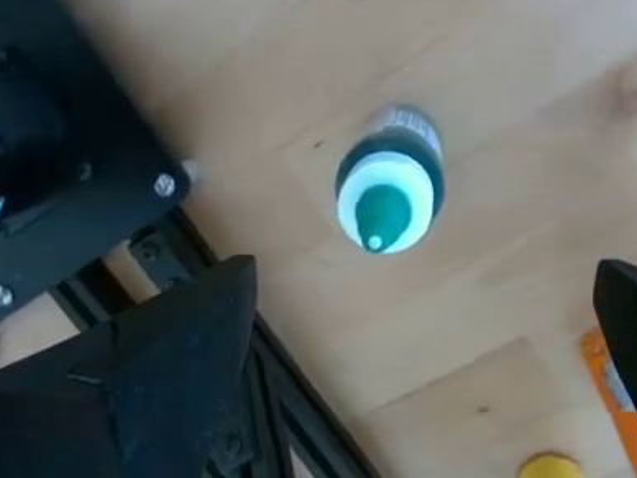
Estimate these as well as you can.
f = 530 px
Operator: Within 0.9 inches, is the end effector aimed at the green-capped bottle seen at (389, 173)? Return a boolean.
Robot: True
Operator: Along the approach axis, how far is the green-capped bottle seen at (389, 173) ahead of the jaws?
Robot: The fingertips would draw even with the green-capped bottle seen at (389, 173) after a forward move of 4.3 centimeters.
